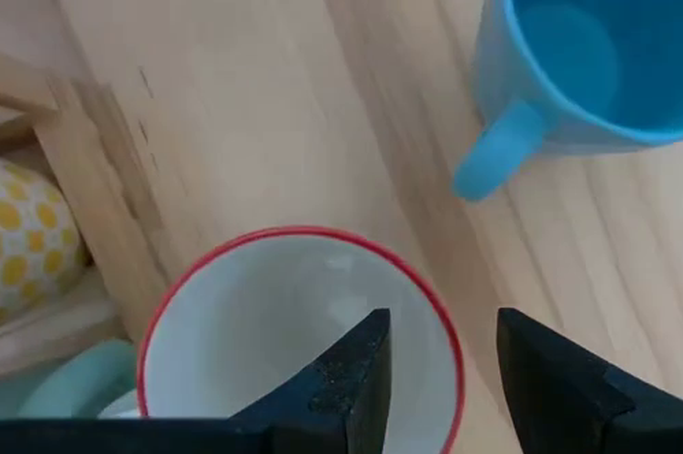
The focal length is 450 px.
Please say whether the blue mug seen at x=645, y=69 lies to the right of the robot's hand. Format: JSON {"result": true}
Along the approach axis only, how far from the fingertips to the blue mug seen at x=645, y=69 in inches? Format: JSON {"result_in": 4.0}
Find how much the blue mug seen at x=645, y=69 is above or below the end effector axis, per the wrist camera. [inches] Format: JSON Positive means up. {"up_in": 2.4}
